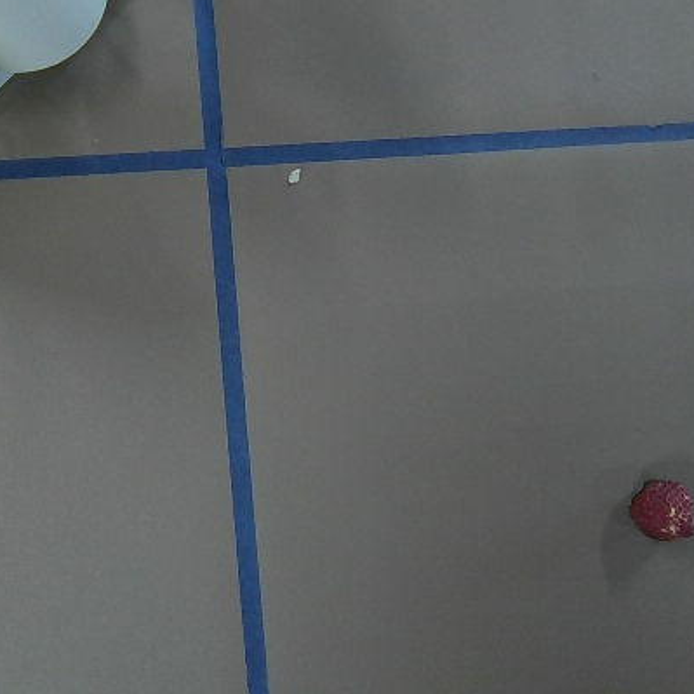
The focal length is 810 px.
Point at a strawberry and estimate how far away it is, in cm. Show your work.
Position in the image: (661, 507)
Edges: (630, 510), (693, 510)
Span in pixels = 693 - 630 = 63 px
Actual span ~ 3.0 cm
Depth = focal length * actual span / span in pixels = 810 * 3.0 / 63 = 38.6 cm
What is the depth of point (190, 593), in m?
0.392
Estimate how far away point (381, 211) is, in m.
0.418
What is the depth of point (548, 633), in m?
0.413
